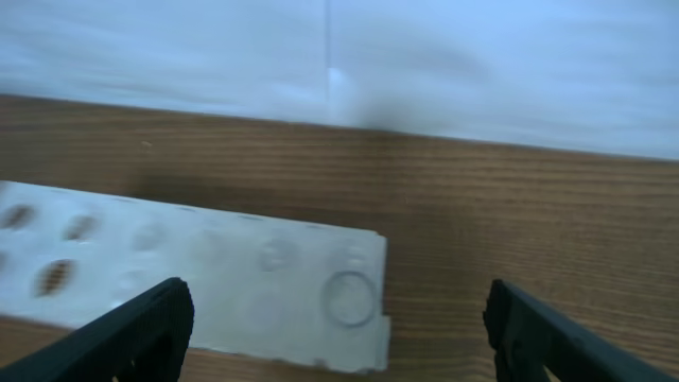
Along the camera's viewing axis, point (x=247, y=288) is 145 millimetres out.
Of the two, point (x=482, y=20) and point (x=553, y=94), the farther is point (x=553, y=94).
Along the camera's viewing axis, point (x=475, y=165) is 288 millimetres out.
Comparing point (x=514, y=326) with point (x=523, y=189), the nearer to the camera is point (x=514, y=326).
The range from the camera to point (x=349, y=65) is 245 millimetres.
Point (x=514, y=326) lies at a distance from point (x=349, y=65) of about 209 millimetres.
The estimated distance from point (x=482, y=20) to point (x=247, y=288) is 201 millimetres.
